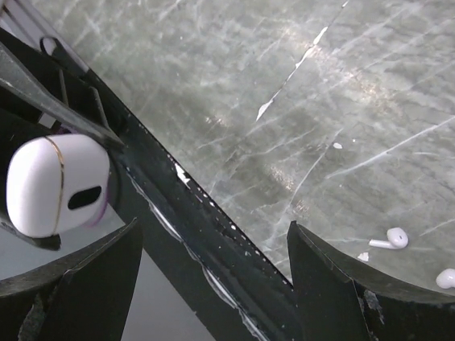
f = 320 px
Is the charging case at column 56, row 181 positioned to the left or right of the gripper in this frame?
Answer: Left, no doubt.
